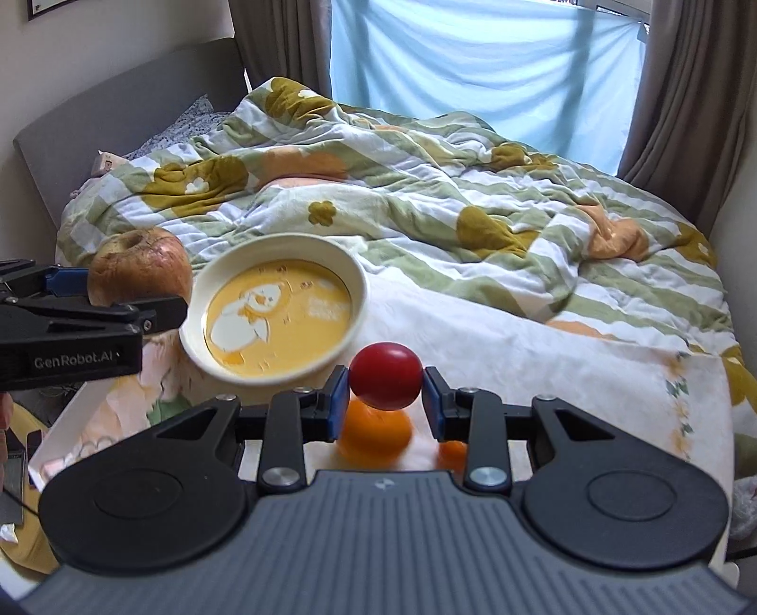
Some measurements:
teleop here, will the small red tomato fit between the pads at 10 millimetres open? Return JSON.
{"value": false}

What's nearer the camera in this picture, the smaller orange or the grey headboard? Return JSON.
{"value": "smaller orange"}

Estimate how far from the lens the floral cloth is. In millimeters, please. Return JSON.
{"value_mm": 315}

Depth estimate for the small red tomato, please. In millimeters, please. Return JSON.
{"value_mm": 125}

